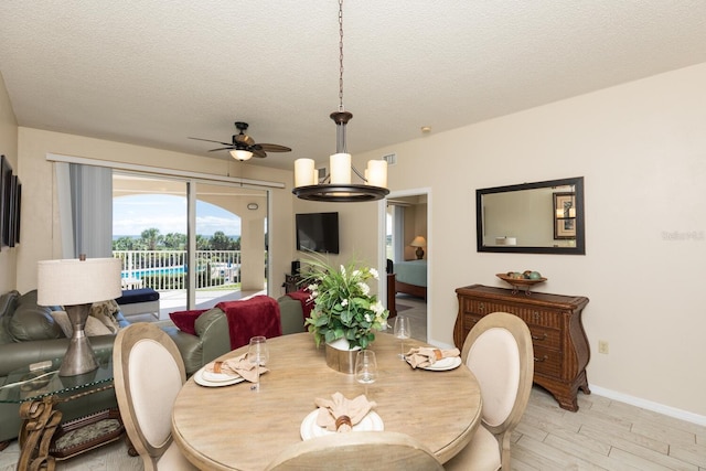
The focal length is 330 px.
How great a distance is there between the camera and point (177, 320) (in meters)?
2.49

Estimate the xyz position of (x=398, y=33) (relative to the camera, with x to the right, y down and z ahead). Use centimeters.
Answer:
(28, -124, 201)

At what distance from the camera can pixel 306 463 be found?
648 mm

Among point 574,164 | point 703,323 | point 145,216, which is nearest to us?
point 703,323

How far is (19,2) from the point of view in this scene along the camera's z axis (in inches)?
68.4

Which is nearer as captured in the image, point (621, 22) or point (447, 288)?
point (621, 22)

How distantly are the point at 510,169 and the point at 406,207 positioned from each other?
5293 mm

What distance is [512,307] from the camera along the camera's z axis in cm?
293

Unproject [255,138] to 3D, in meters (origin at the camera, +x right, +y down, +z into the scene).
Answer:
(-1.25, -1.24, 4.18)

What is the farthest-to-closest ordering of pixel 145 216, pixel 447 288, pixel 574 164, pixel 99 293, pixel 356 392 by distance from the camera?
pixel 145 216, pixel 447 288, pixel 574 164, pixel 99 293, pixel 356 392

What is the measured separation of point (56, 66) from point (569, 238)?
437 centimetres

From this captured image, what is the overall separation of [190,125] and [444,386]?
3.68 m

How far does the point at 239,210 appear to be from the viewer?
5730 mm

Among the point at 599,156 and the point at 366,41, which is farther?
the point at 599,156

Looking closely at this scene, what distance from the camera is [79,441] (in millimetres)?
2000

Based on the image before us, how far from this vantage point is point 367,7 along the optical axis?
1.77m

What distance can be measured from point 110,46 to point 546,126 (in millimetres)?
3575

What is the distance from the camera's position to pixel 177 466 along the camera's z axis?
49.9 inches

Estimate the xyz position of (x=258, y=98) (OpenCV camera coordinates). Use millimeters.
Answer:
(-853, -1237, 2959)

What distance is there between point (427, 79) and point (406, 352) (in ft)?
6.78

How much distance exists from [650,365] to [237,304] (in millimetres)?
3282

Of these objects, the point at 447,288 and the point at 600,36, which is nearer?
the point at 600,36

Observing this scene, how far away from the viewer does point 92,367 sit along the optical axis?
6.38ft
